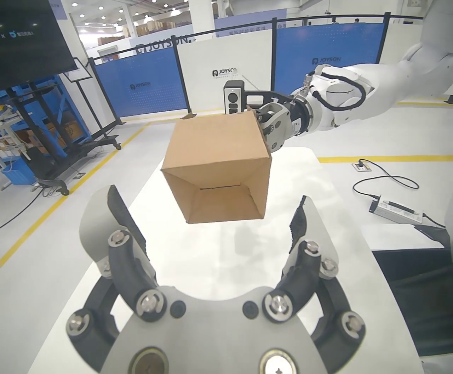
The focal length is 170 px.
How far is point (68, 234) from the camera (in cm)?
127.7
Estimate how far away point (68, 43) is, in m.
2.20
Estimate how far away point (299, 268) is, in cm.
7.1
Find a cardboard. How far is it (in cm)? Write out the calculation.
Position in the image: (216, 166)
Edge pixels: (162, 171), (271, 163)
Apparent size = √((271 - 162)² + (171 - 163)²) = 109 px
Actual size ≈ 8.2 cm
Distance from the camera = focal length × actual size / apparent size = 170 × 8.2 / 109 = 12.8 cm
